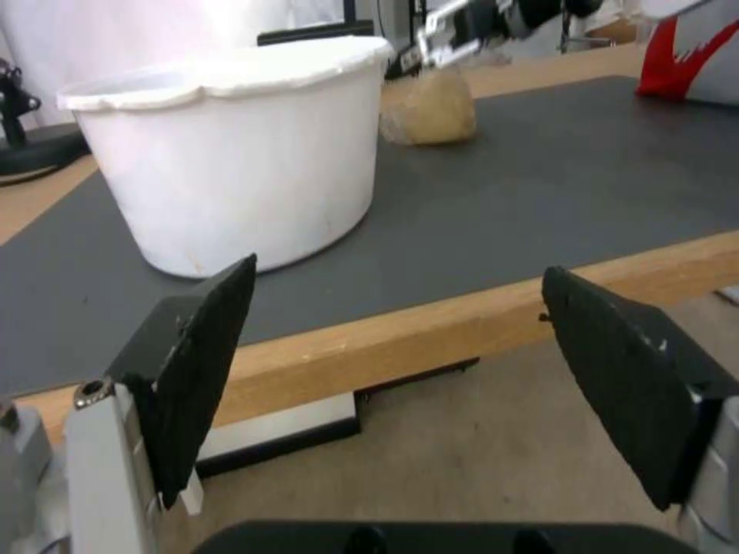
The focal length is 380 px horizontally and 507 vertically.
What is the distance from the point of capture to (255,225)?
238 mm

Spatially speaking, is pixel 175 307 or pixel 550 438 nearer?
pixel 175 307

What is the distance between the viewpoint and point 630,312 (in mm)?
89

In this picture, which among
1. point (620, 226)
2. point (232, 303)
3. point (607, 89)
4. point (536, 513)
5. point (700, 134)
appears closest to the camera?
point (232, 303)

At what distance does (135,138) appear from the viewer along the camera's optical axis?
0.206m

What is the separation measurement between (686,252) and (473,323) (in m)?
0.153

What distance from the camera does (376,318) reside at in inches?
8.51

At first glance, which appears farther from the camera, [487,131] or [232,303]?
[487,131]

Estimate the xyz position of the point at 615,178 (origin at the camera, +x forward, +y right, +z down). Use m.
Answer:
(0.323, 0.214, -0.065)

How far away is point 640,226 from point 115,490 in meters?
0.314

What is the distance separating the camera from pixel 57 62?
26.48 inches

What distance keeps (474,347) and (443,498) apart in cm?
91.9

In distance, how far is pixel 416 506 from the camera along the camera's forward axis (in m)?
1.017

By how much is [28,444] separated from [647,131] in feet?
1.698

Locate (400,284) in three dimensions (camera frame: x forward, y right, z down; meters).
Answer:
(0.236, 0.020, 0.003)

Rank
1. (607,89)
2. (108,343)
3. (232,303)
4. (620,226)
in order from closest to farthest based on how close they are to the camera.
(232,303)
(108,343)
(620,226)
(607,89)

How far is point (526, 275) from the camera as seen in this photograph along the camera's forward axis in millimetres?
233

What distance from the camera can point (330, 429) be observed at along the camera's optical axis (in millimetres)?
1165

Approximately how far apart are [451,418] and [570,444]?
13.68 inches

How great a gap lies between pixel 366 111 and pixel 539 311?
14.9 centimetres

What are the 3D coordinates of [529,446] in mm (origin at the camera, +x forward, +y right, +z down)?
(1108, 475, 375)

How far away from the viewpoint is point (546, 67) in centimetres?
75.2

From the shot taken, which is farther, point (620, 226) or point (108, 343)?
point (620, 226)
